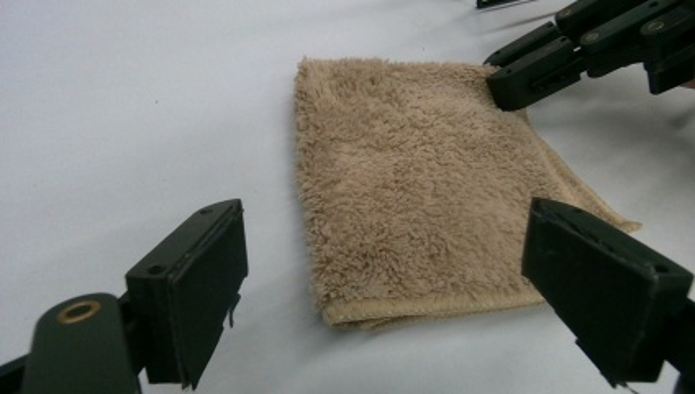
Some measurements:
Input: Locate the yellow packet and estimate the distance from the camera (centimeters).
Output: I don't see a yellow packet.
Input: Taking depth into account, what's the distance between the towel @ x=410, y=187 and the point at x=169, y=27?
Output: roughly 15.9 centimetres
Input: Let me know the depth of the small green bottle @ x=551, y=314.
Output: I can't find the small green bottle in this picture.
